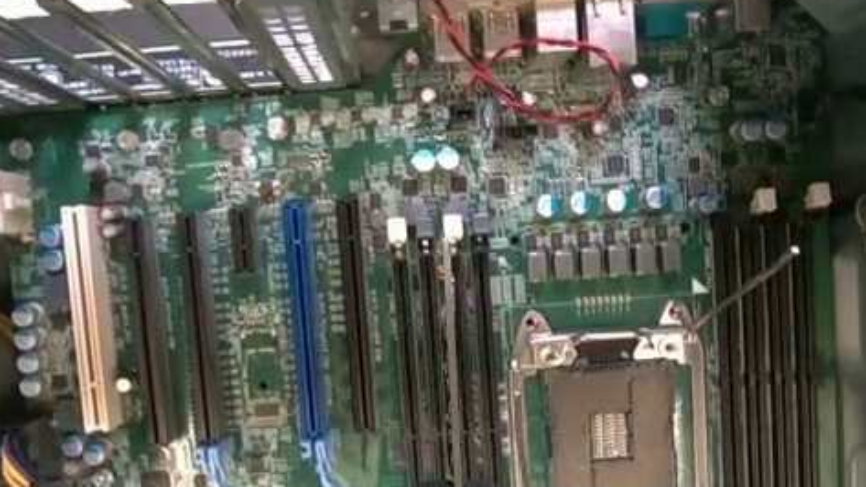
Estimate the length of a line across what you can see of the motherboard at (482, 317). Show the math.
Actual size ≈ 31.9 cm
Edges: (16, 336), (830, 303)
Size in pixels = √((830 - 16)² + (336 - 303)²) = 815 px
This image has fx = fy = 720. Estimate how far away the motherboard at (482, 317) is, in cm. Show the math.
Depth = focal length · actual size / size in pixels = 720 · 31.9 / 815 = 28.2 cm
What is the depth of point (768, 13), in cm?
25.6
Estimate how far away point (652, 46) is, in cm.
27.4
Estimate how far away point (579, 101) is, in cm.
27.7
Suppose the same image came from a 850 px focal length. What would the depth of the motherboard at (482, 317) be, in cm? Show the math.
Depth = focal length · actual size / size in pixels = 850 · 31.9 / 815 = 33.3 cm
